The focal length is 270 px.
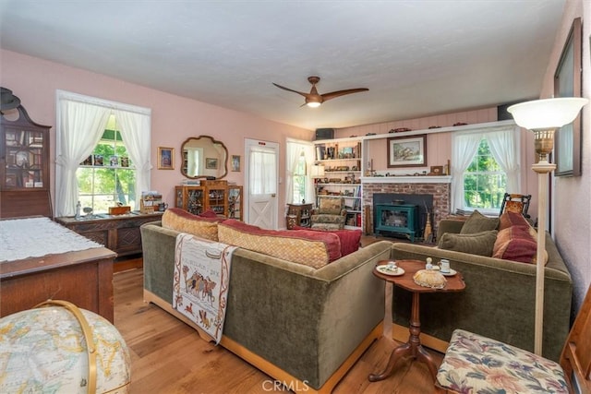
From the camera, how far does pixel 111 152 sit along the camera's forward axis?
154 inches

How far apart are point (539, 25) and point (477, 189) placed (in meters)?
3.45

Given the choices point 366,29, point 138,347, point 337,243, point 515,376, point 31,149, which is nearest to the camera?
point 515,376

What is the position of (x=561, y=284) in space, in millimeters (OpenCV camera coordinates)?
(1462, 481, 1502)

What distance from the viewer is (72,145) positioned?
349 cm

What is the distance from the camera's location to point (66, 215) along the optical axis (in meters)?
3.48

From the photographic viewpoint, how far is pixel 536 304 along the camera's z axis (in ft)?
4.66

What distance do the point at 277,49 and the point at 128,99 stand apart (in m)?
2.47

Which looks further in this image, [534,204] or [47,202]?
[534,204]

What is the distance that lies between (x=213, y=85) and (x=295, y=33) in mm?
1867

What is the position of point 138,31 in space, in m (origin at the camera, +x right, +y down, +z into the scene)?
(-1.50, -1.57, 2.60)

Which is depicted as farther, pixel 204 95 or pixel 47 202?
pixel 204 95

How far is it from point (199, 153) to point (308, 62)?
105 inches

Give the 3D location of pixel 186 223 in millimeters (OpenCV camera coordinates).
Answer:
(-959, 235, 2398)

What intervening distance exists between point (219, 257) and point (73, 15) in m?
2.46

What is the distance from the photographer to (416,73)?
3.52m

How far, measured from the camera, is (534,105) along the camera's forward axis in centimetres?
130

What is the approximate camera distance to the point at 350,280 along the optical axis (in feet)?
5.38

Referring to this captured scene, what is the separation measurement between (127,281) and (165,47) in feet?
8.91

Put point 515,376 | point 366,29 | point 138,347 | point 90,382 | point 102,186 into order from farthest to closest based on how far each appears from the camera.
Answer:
point 102,186
point 366,29
point 138,347
point 515,376
point 90,382

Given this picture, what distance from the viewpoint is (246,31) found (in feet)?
8.45

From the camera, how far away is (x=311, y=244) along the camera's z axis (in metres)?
1.63

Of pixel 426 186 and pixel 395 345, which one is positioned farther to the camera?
pixel 426 186
